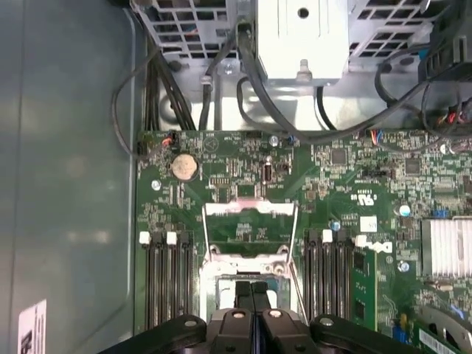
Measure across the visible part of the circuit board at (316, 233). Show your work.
True size ≈ 22.5 cm
Edge pixels: (136, 231), (421, 235)
Size in the image = √((421 − 136)² + (235 − 231)²) = 285 px
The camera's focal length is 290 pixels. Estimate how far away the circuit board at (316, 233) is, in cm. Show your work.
Distance from the camera = focal length × true size ÷ size in the image = 290 × 22.5 ÷ 285 = 22.9 cm
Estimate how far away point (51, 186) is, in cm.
13.1
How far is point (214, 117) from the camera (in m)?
0.25
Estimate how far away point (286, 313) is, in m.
0.11
